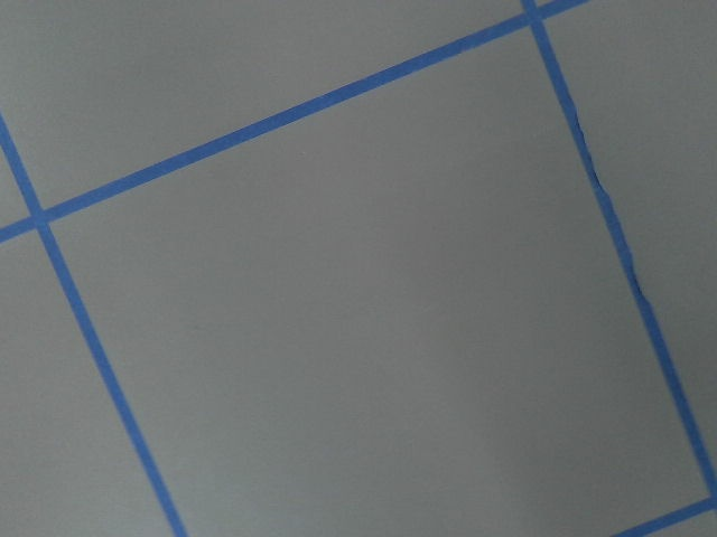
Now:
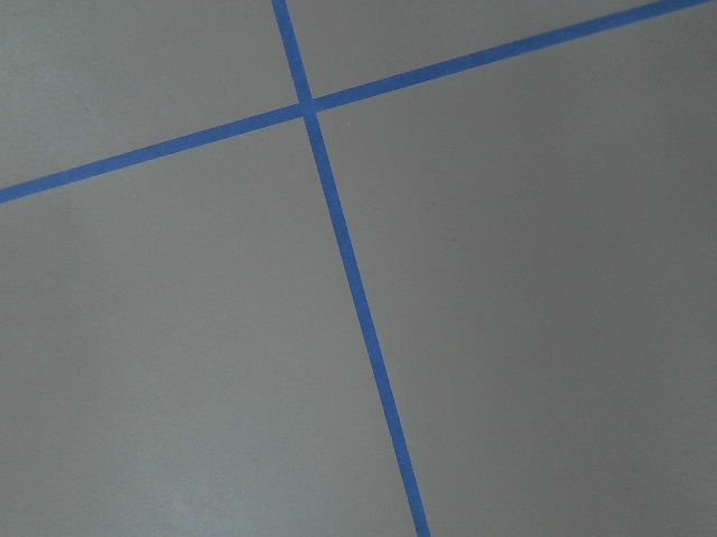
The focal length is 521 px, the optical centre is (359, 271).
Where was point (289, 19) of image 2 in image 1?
[10, 138]
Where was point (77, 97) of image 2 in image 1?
out of view
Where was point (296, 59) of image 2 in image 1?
[22, 175]
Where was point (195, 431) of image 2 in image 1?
out of view
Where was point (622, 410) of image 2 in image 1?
[379, 468]
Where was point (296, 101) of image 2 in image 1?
[27, 214]
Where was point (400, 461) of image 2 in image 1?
out of view
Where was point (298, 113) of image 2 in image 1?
[31, 225]
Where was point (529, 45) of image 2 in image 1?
[238, 138]
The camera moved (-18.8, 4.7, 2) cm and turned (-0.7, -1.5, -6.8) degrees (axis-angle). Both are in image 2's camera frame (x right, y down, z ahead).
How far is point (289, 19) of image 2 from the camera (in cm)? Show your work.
Same point in image 1: (10, 138)
Lens distortion: small
Without the rotation = (10, 138) rotated by (0.7, 1.5, 6.8) degrees = (46, 94)
Shift in x = 46 − 289 = -243 px
Pixels from centre = 46 − 359 = -313 px
Depth = (focal length × move right − pixels from centre × move ahead) ÷ shift = (521 × (-18.8) − (-313) × 2) ÷ (-243) = (-9794.8 − (-626)) ÷ (-243) = -9168.8 ÷ (-243) = 37.7 cm
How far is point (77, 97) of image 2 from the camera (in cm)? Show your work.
Same point in image 1: out of view, so can't triangulate
Estimated depth ≈ 38.7 cm
